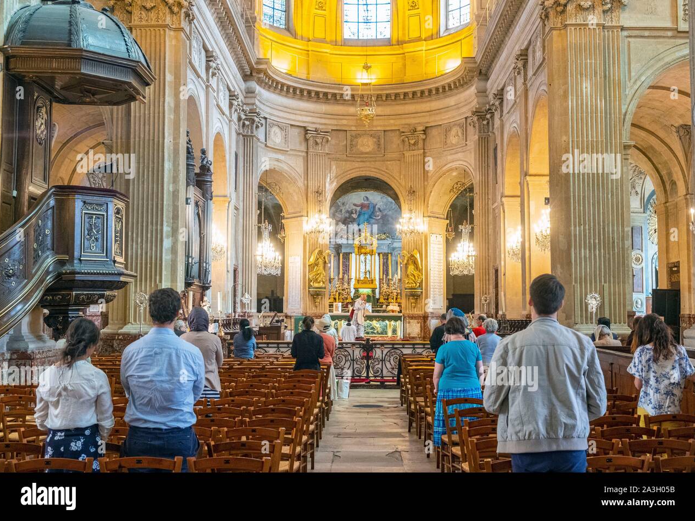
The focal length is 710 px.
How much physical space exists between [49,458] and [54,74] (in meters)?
7.73

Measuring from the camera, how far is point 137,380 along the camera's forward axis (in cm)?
445

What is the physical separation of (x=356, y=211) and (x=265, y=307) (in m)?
7.43

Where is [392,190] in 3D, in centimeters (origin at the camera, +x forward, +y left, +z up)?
(3506, -224, 347)

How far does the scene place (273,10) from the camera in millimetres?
31564

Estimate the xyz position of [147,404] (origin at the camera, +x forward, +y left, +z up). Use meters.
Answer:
(4.46, 1.25, -0.91)

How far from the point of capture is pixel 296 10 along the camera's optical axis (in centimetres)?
3231

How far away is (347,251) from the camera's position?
39844mm

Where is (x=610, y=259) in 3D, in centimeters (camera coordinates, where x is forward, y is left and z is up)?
(1588, -590, 3)

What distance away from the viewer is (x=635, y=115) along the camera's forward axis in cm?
2147

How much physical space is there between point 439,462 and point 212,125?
16358 millimetres

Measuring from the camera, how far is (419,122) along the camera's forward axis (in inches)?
1250

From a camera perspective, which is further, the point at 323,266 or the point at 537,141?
the point at 323,266

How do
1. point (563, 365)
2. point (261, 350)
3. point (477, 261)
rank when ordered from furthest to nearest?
point (477, 261) → point (261, 350) → point (563, 365)

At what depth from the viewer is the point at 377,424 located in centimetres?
1168

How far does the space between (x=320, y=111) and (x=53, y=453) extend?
28668 mm

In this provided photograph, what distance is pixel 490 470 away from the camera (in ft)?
13.4

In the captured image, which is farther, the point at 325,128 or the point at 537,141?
the point at 325,128

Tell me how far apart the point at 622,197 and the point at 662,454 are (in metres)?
11.1

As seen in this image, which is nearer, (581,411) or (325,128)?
(581,411)

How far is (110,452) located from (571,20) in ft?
48.4

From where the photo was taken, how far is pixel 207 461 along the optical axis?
4024 mm

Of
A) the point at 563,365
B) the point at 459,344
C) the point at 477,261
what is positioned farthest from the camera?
the point at 477,261
